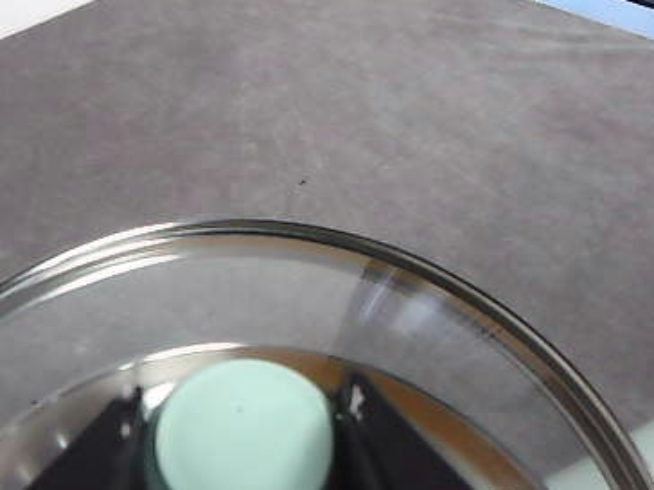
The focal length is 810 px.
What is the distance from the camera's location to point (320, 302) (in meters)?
0.191

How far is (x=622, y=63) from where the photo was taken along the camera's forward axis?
0.692 m

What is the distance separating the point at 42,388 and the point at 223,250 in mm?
52

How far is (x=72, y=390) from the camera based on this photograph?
175mm

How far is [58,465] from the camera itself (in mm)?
93

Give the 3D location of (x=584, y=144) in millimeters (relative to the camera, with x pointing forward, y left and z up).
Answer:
(593, -179, 71)

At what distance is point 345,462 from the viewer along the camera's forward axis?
11.6 cm

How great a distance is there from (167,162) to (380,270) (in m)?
0.358

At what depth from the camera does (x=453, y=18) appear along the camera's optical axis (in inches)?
28.55

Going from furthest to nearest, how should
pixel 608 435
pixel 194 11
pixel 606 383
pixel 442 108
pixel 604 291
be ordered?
pixel 194 11
pixel 442 108
pixel 604 291
pixel 606 383
pixel 608 435

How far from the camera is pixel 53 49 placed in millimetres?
618

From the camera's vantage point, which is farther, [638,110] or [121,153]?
[638,110]

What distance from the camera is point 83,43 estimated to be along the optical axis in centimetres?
62.8

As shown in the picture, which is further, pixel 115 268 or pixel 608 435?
pixel 115 268

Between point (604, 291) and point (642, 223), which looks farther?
point (642, 223)

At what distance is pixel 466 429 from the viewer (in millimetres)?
176

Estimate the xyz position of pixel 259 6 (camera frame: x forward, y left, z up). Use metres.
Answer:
(0.709, 0.059, 0.211)

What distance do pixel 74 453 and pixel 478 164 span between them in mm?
491

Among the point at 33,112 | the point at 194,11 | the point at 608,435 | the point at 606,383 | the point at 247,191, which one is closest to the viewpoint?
the point at 608,435

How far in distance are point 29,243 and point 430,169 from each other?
26.2 cm

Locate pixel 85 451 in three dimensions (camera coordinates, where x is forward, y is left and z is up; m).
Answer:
(0.096, 0.029, -0.025)

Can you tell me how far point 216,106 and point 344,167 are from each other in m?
0.110

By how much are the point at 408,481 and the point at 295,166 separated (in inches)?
17.92
